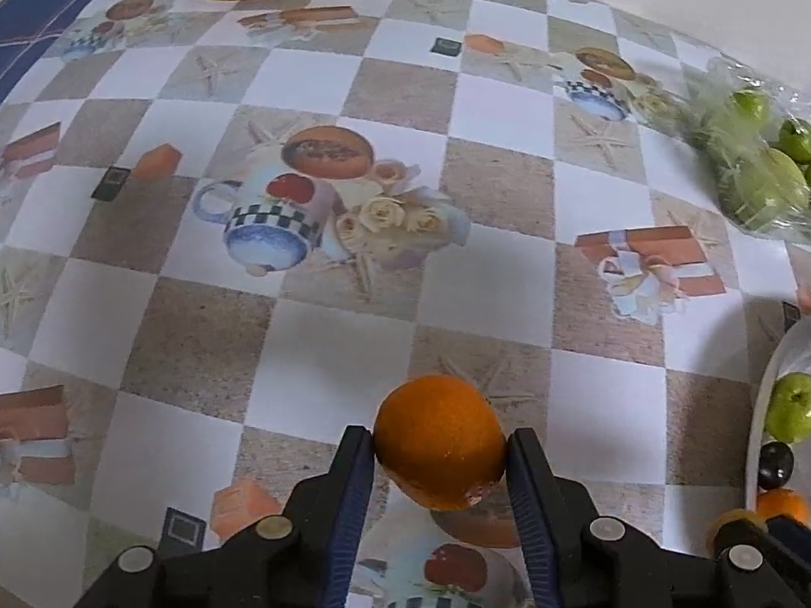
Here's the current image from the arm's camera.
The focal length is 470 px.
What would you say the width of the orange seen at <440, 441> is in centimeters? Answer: 3.6 cm
